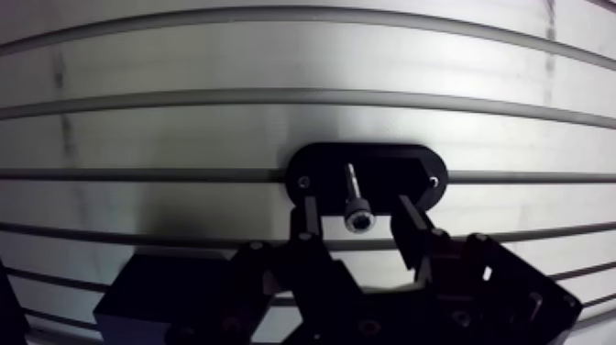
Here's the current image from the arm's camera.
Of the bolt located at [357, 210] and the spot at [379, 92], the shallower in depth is the bolt located at [357, 210].
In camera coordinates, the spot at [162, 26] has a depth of 192 mm.
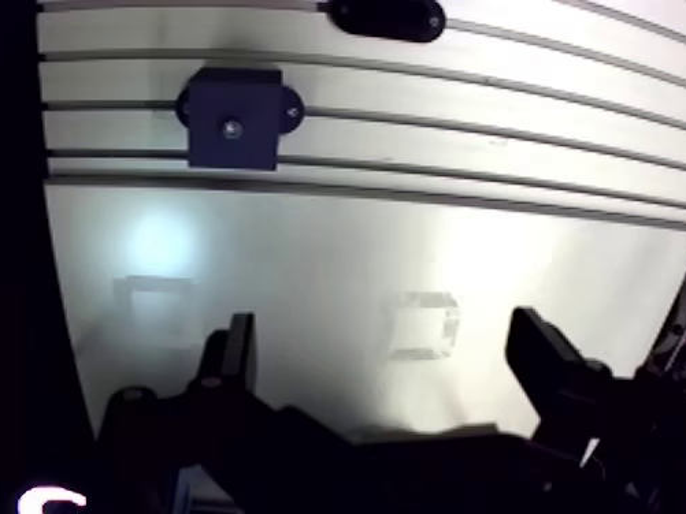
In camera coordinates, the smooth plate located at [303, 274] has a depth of 557 mm.
